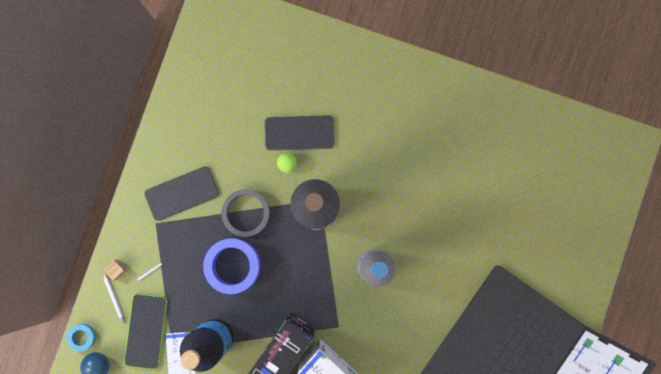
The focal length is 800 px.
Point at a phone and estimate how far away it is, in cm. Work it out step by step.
Pixel: (182, 193)
Edge pixels: (149, 206), (214, 180)
Span in pixels = sqrt((214 - 149)^2 + (206 - 180)^2) = 70 px
Real span ≈ 14.3 cm
Distance = focal length * real span / span in pixels = 800 * 14.3 / 70 = 163.4 cm
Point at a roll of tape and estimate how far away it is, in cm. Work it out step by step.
Pixel: (75, 344)
Edge pixels: (67, 344), (94, 330)
Span in pixels = sqrt((94 - 67)^2 + (344 - 330)^2) = 30 px
Real span ≈ 5.9 cm
Distance = focal length * real span / span in pixels = 800 * 5.9 / 30 = 157.3 cm
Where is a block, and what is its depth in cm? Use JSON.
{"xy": [114, 269], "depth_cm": 161.1}
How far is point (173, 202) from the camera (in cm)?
164.1
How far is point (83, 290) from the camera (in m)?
1.64
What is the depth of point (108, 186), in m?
2.44
